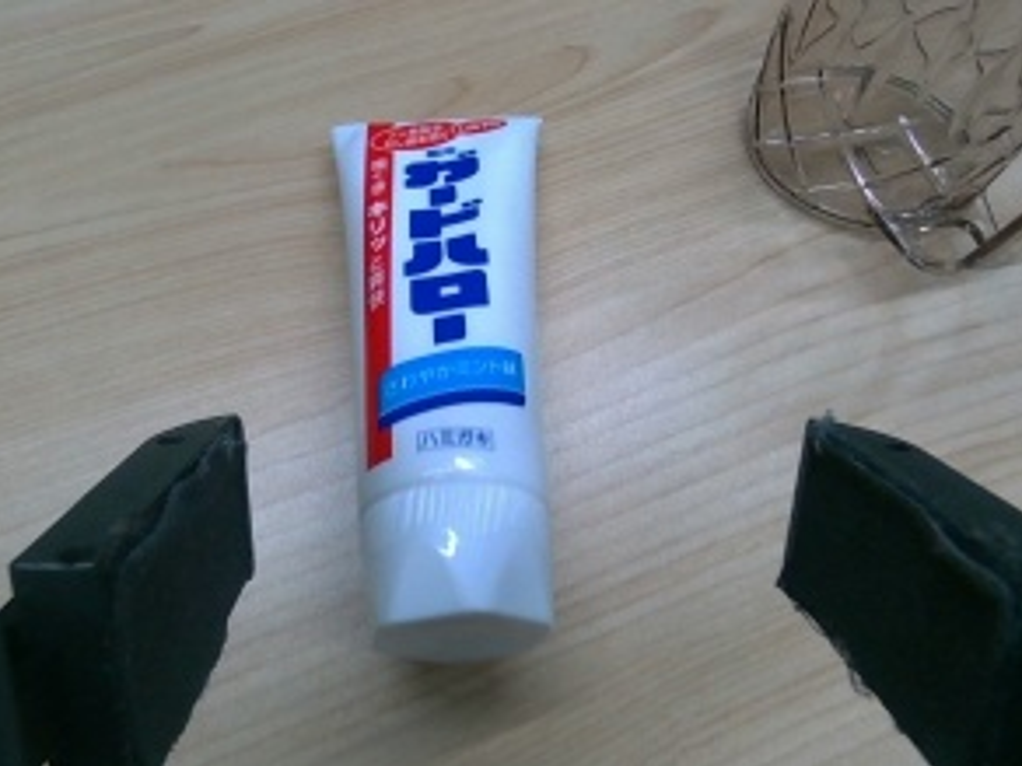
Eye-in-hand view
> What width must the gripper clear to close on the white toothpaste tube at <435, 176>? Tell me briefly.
I'd say 3.8 centimeters.
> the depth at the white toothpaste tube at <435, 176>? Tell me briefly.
The camera is 19.8 centimeters from the white toothpaste tube at <435, 176>.
